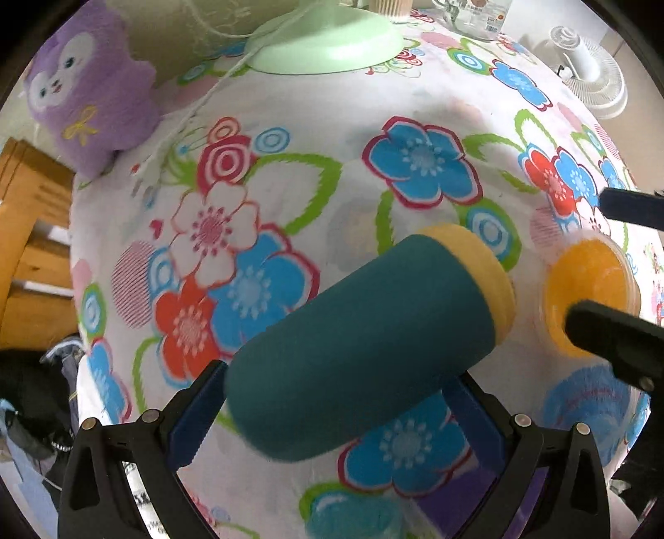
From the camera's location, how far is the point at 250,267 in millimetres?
143

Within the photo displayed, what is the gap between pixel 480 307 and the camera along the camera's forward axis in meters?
0.07

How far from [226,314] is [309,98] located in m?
0.17

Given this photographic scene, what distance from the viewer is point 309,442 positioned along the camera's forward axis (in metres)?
0.08

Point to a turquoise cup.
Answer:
(353, 518)

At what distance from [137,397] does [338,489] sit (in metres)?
0.16

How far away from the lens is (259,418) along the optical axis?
0.08 m

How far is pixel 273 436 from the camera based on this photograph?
0.252 feet

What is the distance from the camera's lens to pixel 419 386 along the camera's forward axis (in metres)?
0.08

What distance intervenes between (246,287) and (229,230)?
39 millimetres

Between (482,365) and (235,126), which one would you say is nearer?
(482,365)

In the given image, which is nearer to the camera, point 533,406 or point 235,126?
point 533,406

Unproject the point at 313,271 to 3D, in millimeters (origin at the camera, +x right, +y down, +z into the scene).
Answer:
(-12, -10, 141)

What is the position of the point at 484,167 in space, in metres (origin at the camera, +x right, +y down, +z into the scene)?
(0.107, -0.087, 0.144)

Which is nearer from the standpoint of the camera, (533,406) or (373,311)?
(373,311)

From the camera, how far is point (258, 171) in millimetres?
152

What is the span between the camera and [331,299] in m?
0.08

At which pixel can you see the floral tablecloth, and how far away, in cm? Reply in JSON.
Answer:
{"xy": [415, 124], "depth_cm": 15.2}

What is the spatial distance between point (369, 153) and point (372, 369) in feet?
0.45
